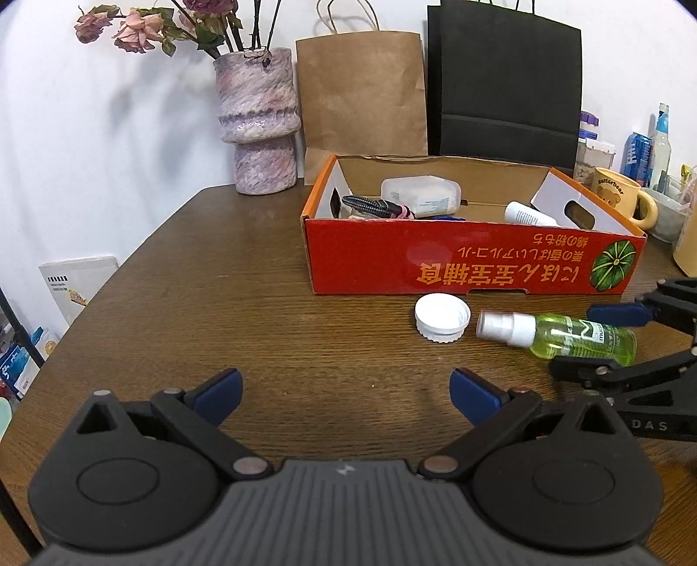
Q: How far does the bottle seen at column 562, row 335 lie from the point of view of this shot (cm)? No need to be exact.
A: 18 centimetres
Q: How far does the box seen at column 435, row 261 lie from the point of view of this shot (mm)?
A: 250 millimetres
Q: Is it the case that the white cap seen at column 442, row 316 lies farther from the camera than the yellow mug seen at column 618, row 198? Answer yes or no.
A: no
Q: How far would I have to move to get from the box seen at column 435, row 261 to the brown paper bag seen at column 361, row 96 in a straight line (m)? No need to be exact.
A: 0.36 metres
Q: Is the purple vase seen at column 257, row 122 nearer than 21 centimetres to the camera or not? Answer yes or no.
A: no
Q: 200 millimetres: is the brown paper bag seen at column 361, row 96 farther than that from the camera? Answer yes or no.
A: yes
